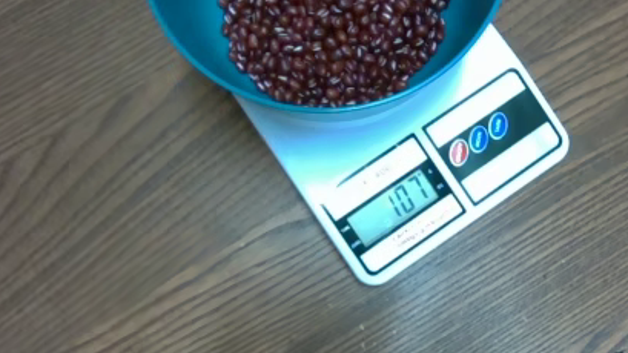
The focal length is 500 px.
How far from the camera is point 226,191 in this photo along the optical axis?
314mm

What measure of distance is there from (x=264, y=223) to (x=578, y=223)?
193 mm

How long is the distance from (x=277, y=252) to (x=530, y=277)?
0.154 m

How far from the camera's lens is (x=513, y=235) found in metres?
0.292

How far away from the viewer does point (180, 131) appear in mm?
325

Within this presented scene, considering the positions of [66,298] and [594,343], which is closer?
[594,343]

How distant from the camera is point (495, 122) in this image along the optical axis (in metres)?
0.288

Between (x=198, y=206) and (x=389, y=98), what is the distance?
14.9cm

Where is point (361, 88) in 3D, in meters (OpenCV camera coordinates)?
(0.026, -0.046, 0.267)

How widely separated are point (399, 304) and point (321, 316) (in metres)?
0.047

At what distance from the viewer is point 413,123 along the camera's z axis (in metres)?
0.290

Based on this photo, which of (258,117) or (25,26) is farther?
(25,26)

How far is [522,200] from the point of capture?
0.972ft

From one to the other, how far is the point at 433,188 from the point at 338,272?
0.076 m

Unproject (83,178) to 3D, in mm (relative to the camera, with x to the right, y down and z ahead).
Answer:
(-141, 2, 325)

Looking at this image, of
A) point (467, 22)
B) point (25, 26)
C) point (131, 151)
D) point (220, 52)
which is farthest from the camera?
point (25, 26)

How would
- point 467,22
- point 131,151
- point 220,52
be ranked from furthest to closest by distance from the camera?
point 131,151, point 220,52, point 467,22

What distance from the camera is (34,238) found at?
32.0cm

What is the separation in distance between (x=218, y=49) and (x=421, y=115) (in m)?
0.118

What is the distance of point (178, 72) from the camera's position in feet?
1.095

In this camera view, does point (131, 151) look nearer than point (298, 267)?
No

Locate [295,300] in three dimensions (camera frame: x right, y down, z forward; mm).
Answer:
(-11, 74, 297)

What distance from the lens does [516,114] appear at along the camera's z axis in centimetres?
28.8
